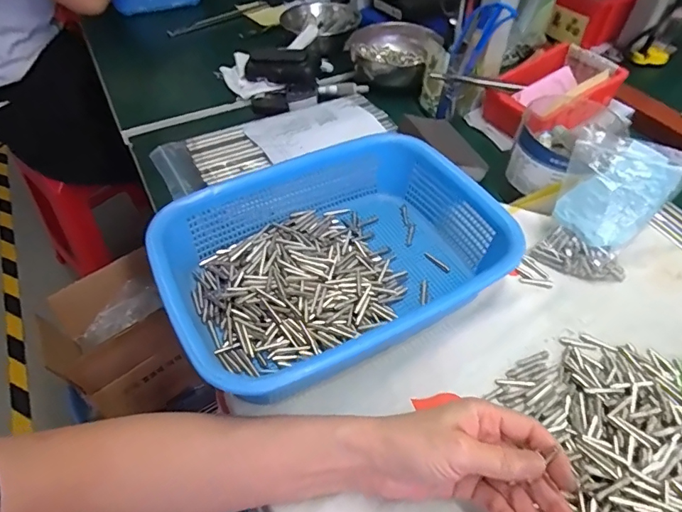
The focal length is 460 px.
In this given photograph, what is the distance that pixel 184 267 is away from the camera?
0.413 metres

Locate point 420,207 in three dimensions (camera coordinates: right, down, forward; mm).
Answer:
(85, -52, 491)

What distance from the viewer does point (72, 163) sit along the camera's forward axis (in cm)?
101.3

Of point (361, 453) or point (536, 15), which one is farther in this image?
point (536, 15)

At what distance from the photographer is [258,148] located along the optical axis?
52.8cm

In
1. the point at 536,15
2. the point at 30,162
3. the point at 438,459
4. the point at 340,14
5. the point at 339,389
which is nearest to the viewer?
the point at 438,459

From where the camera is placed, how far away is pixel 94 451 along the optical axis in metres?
0.281

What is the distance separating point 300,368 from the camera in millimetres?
299

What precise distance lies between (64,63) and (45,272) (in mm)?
745

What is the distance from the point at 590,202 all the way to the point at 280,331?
308 millimetres

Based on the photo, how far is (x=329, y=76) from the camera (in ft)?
2.261

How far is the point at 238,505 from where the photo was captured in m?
0.296

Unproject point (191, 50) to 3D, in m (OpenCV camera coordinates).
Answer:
(-0.283, -0.387, 0.849)

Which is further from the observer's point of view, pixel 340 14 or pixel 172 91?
pixel 172 91

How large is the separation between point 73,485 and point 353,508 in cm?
17.7

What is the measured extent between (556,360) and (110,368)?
698 mm

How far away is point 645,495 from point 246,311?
31.1cm

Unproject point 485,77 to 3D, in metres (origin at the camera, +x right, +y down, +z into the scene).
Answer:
(0.182, -0.226, 0.586)

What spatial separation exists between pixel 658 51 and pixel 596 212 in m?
0.468

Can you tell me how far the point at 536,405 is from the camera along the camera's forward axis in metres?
0.358

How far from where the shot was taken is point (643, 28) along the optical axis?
0.704 m

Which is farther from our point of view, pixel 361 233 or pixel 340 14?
pixel 340 14

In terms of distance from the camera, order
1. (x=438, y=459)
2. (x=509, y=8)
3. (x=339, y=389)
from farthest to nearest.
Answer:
(x=509, y=8) → (x=339, y=389) → (x=438, y=459)
